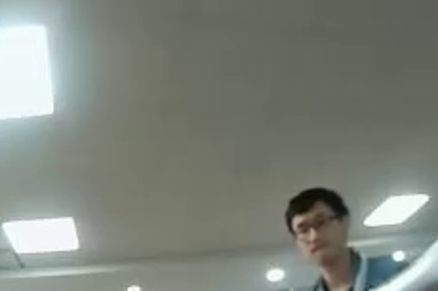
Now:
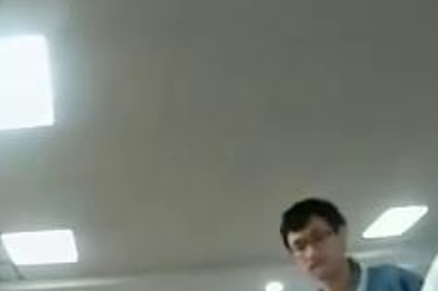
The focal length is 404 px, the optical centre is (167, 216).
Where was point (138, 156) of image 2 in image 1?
[138, 144]
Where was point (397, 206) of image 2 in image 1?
[397, 195]
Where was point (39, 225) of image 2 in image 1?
[39, 213]
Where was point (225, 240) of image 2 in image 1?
[226, 227]
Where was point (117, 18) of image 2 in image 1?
[116, 7]
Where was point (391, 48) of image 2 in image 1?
[391, 37]
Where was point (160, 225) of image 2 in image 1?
[161, 212]
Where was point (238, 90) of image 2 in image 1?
[238, 78]
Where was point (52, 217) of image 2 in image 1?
[53, 206]
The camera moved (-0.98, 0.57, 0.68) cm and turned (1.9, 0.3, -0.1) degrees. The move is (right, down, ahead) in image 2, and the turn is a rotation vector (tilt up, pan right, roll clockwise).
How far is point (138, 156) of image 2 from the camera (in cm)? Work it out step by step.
In image 1: (138, 144)
Lens distortion: small
Without the rotation = (138, 144) rotated by (-1.9, -0.3, 0.1) degrees = (136, 158)
Shift in x = 136 − 138 = -2 px, too small to triangulate
Depth ≈ 247.7 cm
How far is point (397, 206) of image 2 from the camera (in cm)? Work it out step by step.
In image 1: (397, 195)
Lens distortion: too large to triangulate
Depth ≈ 366.3 cm
